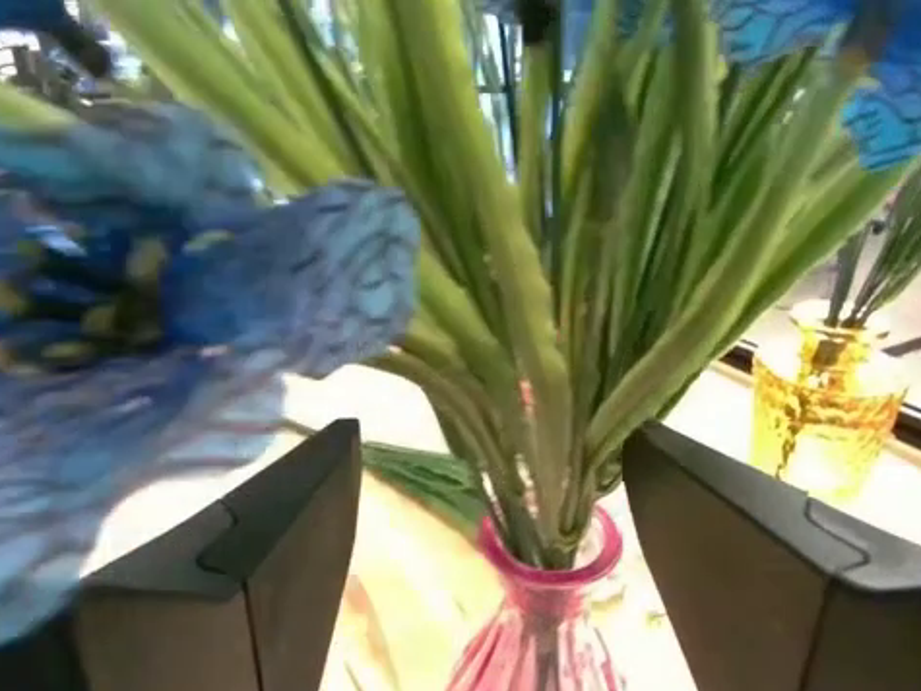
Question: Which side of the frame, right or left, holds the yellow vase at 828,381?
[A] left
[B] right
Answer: [B] right

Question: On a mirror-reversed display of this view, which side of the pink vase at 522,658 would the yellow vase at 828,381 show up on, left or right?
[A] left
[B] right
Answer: [A] left

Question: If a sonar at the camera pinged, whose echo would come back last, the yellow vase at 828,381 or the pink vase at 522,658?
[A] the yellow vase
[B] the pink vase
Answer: [A] the yellow vase

